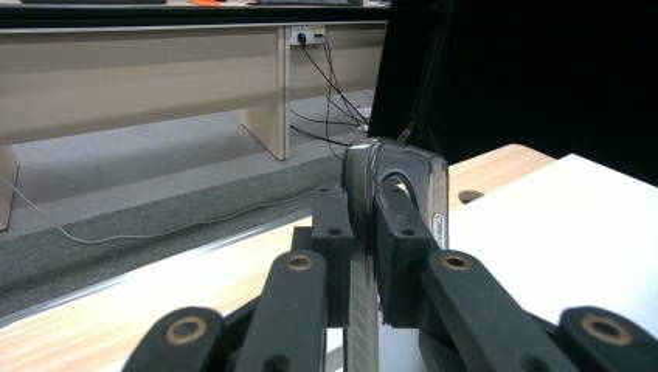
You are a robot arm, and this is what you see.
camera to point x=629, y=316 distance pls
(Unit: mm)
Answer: 303
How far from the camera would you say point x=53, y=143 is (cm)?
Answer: 187
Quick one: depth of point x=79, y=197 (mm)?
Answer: 1477
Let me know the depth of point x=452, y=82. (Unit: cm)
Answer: 139
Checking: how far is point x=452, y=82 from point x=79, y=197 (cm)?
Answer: 169
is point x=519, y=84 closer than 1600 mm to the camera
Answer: yes
